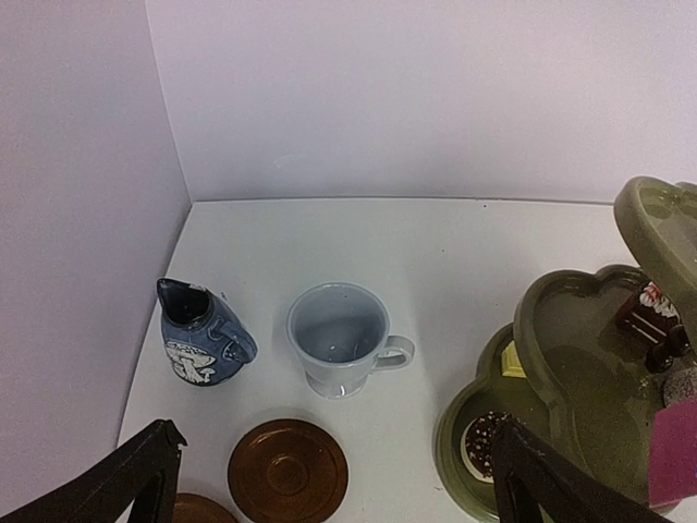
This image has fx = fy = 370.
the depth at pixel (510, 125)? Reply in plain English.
Pixel (510, 125) appears at a camera distance of 51.3 cm.
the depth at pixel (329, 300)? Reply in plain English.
Pixel (329, 300) appears at a camera distance of 34.3 cm.
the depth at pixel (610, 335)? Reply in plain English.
Pixel (610, 335) appears at a camera distance of 24.8 cm.
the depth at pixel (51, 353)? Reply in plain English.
Pixel (51, 353) appears at a camera distance of 23.6 cm.
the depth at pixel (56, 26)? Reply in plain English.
Pixel (56, 26) appears at a camera distance of 21.3 cm.
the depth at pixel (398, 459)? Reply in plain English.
Pixel (398, 459) appears at a camera distance of 31.1 cm.
